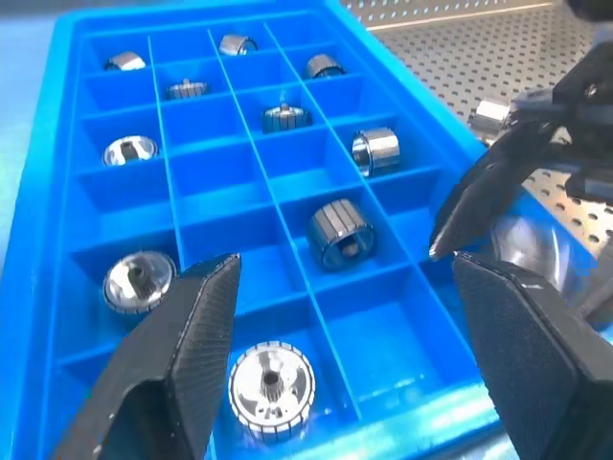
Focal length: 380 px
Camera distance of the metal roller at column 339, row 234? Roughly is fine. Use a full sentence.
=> The depth of the metal roller at column 339, row 234 is 190 mm.
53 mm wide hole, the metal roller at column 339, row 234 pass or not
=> yes
